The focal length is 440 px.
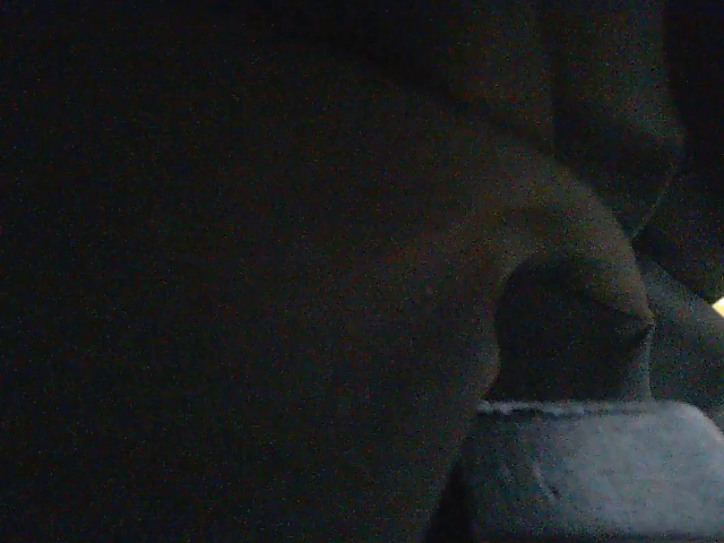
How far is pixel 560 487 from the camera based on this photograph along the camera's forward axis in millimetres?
31

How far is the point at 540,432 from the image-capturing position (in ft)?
0.108

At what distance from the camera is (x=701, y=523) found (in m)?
0.030

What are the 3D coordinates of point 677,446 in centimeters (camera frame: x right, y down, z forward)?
(2.3, 1.3, 3.2)

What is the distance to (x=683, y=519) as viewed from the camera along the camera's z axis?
0.030 meters

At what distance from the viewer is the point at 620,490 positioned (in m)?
0.031

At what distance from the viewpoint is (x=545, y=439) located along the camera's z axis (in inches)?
1.29

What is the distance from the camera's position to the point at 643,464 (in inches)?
1.25

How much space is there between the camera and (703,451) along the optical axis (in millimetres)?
32

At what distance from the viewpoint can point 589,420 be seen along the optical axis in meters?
0.034
